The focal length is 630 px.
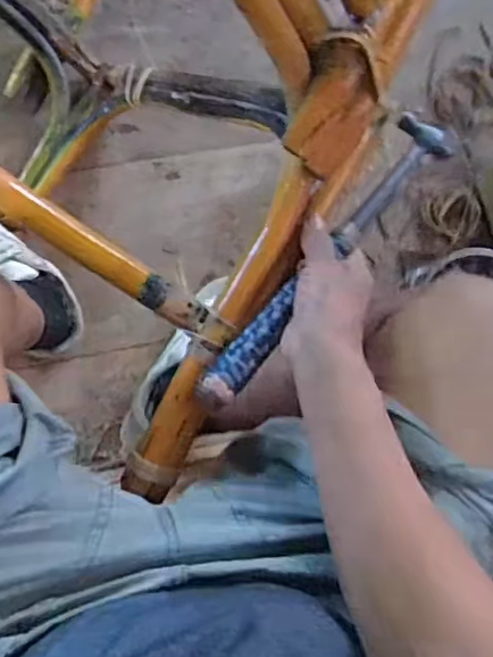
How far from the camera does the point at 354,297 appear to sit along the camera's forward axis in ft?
1.533

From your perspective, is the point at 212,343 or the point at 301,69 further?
the point at 212,343

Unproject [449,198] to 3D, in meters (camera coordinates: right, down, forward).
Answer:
(0.279, -0.183, 0.903)

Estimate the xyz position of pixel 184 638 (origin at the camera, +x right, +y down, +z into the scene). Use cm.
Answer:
(-3.3, 15.6, 33.1)

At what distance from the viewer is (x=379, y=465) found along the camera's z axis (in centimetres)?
41.5

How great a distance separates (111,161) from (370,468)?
0.578 m

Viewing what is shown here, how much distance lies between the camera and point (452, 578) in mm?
381

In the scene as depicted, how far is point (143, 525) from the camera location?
418 millimetres

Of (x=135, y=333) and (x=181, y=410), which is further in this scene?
(x=135, y=333)

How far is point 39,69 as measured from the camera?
2.461 feet

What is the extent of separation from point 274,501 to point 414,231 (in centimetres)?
57.5

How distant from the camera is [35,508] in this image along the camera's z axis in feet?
1.279

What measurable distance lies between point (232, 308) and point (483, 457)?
0.224 meters

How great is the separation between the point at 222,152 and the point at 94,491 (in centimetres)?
54.9

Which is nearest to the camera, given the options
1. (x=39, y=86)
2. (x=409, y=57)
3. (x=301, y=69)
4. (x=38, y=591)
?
(x=38, y=591)

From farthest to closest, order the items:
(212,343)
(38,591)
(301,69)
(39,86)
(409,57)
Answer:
1. (409,57)
2. (39,86)
3. (212,343)
4. (301,69)
5. (38,591)

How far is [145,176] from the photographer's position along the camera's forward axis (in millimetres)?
830

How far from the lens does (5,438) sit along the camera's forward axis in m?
0.387

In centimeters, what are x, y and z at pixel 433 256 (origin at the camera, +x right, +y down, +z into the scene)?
(26.2, -10.5, 92.5)

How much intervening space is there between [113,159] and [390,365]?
1.604ft

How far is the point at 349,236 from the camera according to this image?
0.513 m

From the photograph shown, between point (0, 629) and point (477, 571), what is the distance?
27.8 centimetres

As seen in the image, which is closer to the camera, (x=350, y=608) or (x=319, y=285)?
(x=350, y=608)
